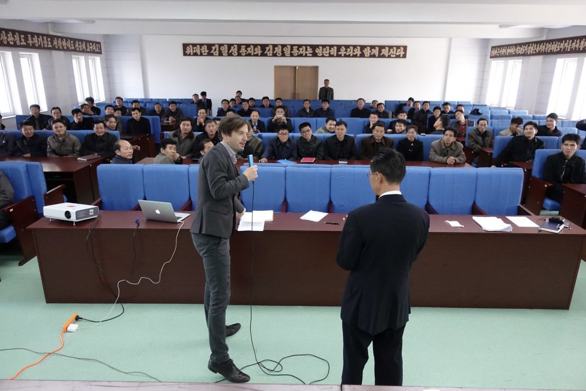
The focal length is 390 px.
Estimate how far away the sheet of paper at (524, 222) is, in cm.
300.4
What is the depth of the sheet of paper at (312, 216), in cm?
306.8
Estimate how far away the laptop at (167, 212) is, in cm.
286.9
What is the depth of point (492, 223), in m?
2.895
